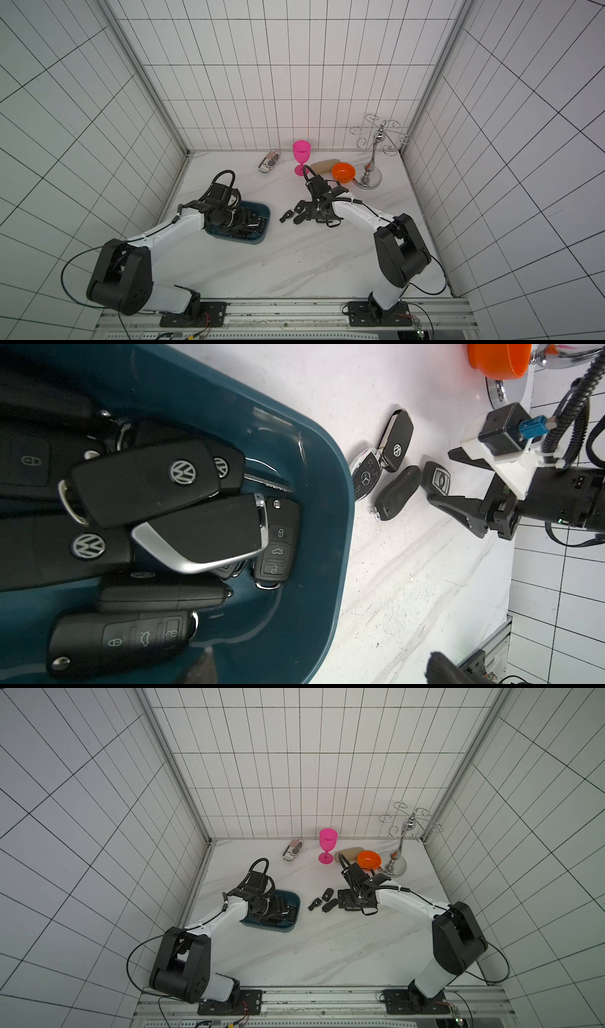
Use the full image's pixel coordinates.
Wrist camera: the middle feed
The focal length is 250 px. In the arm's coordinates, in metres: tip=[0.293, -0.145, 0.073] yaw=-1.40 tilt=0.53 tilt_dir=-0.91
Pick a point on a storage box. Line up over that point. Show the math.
Storage box: pixel (318, 551)
Spot straight below the gripper: (246, 558)
Gap right in the image ≈ 0.052 m
Gap up in the image ≈ 0.006 m
Image right, in the arm's axes = (cos(yaw), sin(yaw)) = (cos(-1.40), sin(-1.40)) = (0.170, -0.985)
Image up, in the arm's axes = (-sin(yaw), cos(yaw)) = (0.985, 0.170)
Move = gap right · image right + gap up · image up = 0.052 · (0.170, -0.985) + 0.006 · (0.985, 0.170) = (0.015, -0.050) m
Target = tip + move = (0.293, -0.145) + (0.015, -0.050) = (0.308, -0.195) m
Length of the move = √(0.015² + (-0.050)²) = 0.052 m
Already lined up (within 0.02 m)? 0.052 ≥ 0.02, so no
